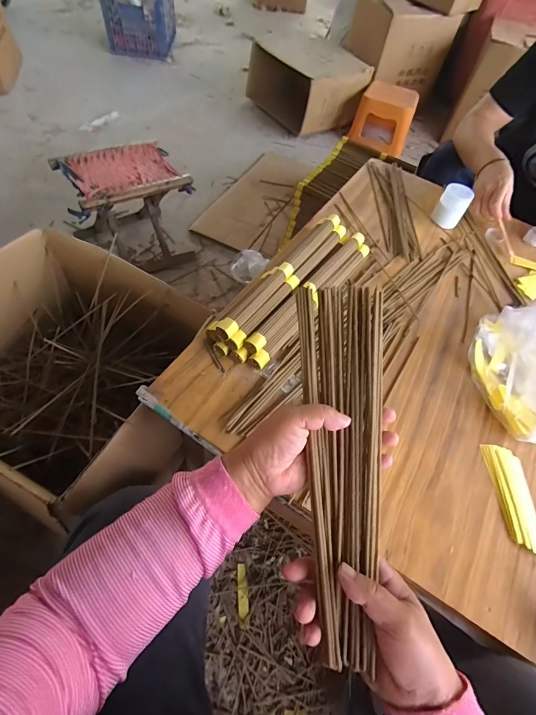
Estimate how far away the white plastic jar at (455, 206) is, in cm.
70.0
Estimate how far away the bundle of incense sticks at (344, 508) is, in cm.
31.2
